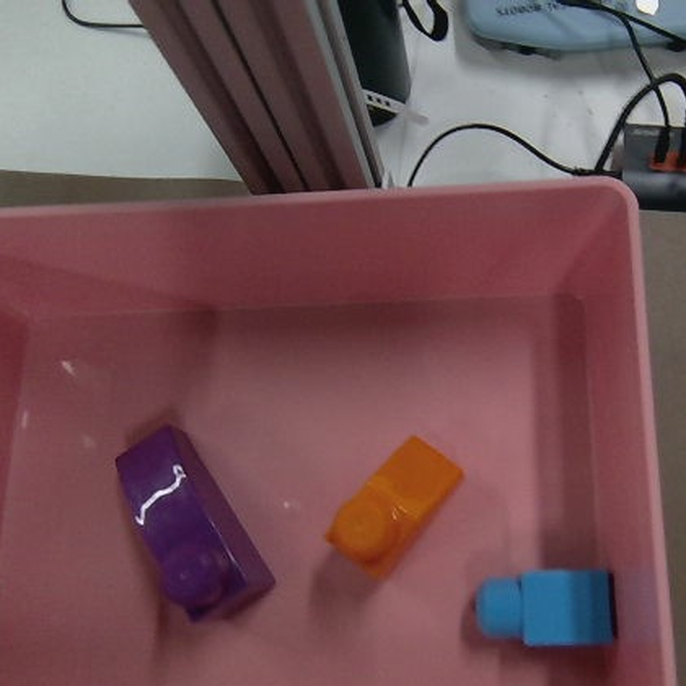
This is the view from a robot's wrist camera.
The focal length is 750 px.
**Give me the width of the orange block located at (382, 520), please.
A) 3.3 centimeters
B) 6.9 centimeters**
A)

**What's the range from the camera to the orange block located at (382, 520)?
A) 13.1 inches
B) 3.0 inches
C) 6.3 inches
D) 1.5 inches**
A)

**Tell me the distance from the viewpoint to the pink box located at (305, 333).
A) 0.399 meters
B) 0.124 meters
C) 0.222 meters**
A)

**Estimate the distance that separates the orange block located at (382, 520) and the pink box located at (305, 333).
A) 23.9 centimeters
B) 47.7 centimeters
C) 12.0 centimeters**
C)

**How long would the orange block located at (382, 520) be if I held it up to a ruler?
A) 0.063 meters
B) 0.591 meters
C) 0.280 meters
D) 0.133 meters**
A)

